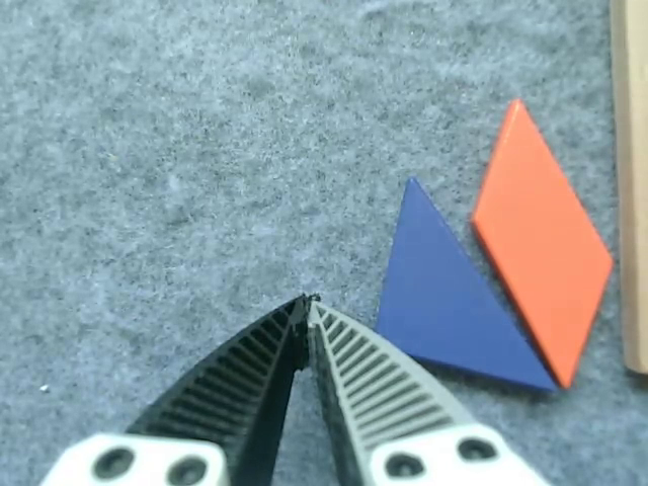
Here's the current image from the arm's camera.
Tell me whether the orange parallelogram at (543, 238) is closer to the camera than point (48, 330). Yes
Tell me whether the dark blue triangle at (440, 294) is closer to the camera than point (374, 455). No
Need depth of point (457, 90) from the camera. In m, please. 0.128 meters
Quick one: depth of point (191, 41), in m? 0.141 meters
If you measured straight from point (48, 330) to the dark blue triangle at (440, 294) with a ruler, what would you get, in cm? 12.0 centimeters
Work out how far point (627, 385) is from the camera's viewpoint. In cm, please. 11.8 centimeters
